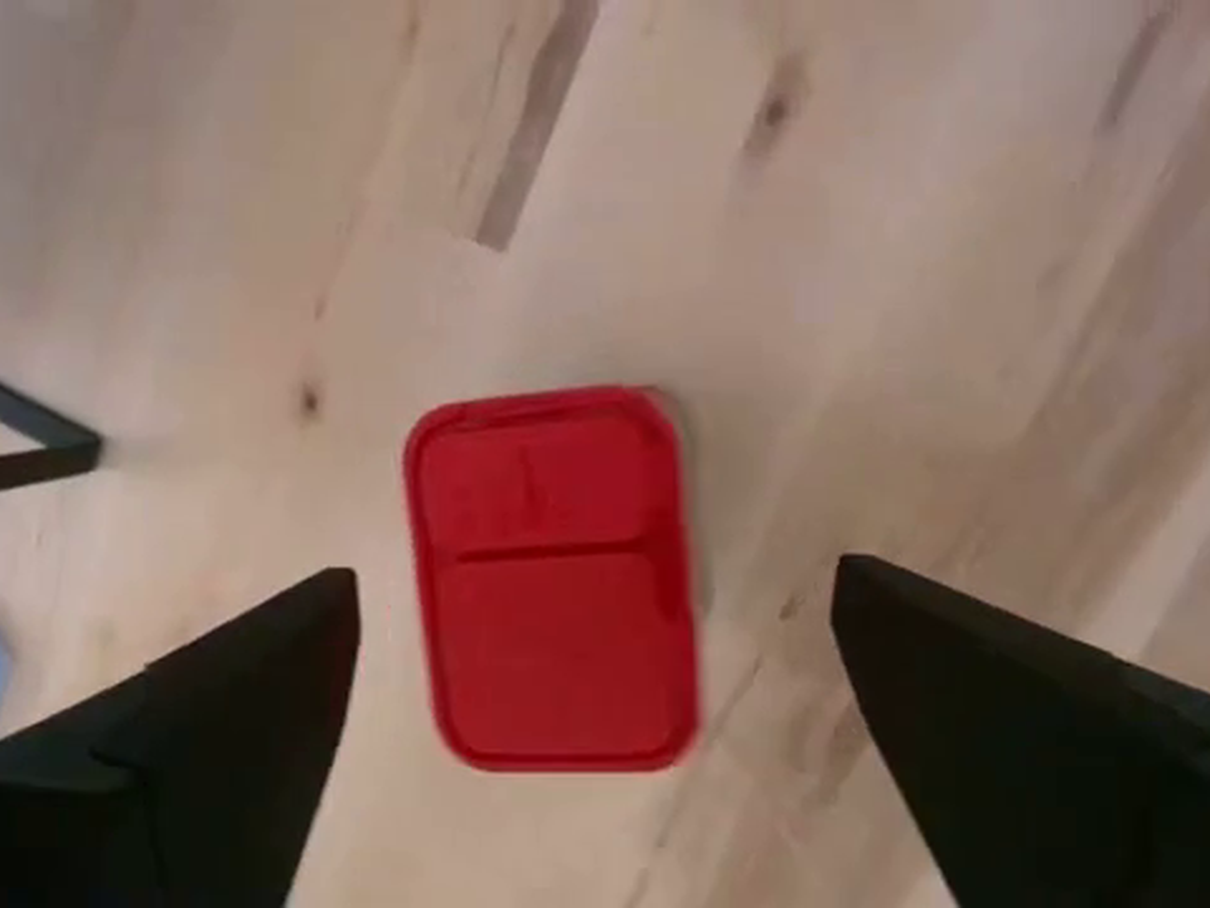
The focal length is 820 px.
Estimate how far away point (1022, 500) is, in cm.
19.2
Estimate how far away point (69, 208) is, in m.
0.247
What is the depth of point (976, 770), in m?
0.077
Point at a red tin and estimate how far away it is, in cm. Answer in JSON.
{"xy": [550, 578], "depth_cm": 13.7}
